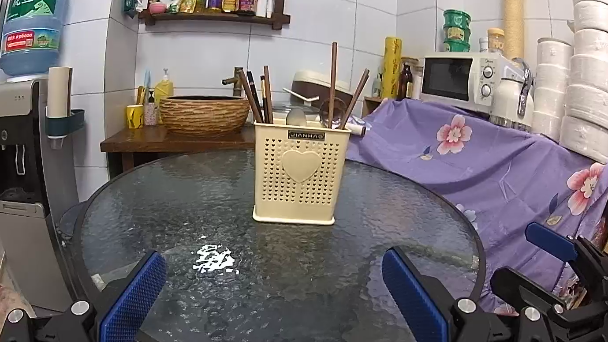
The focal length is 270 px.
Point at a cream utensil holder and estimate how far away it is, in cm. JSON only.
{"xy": [300, 176], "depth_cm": 40.7}
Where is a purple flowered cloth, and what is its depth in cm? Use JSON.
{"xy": [495, 163], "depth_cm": 62.4}
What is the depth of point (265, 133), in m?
0.386
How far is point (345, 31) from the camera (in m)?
1.372
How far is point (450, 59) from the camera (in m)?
0.931
